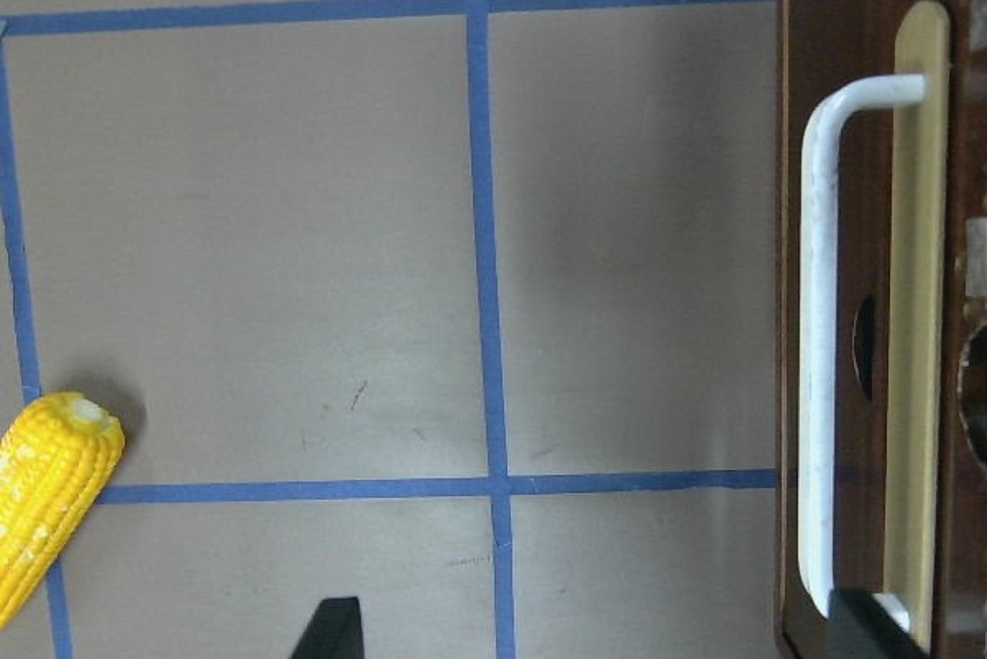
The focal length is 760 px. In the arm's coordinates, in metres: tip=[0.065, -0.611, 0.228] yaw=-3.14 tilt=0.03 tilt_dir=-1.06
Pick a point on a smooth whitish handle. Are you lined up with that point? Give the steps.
Smooth whitish handle: at (877, 91)
Going straight down, the gripper lands at: (564, 411)
Offset right in the picture ~ 0.085 m
Offset up in the picture ~ 0.119 m
Picture right, in the arm's axes = (cos(yaw), sin(yaw)) = (cos(-3.14), sin(-3.14)) = (-1.000, -0.002)
Picture up, in the arm's axes = (-sin(yaw), cos(yaw)) = (0.002, -1.000)
Move = offset right * picture right + offset up * picture up = 0.085 * (-1.000, -0.002) + 0.119 * (0.002, -1.000) = (-0.085, -0.119) m
Goal = tip + move = (0.065, -0.611) + (-0.085, -0.119) = (-0.020, -0.730) m
Length of the move = sqrt((-0.085)**2 + (-0.119)**2) = 0.146 m
Lined up (within 0.02 m)? 0.146 >= 0.02, so no
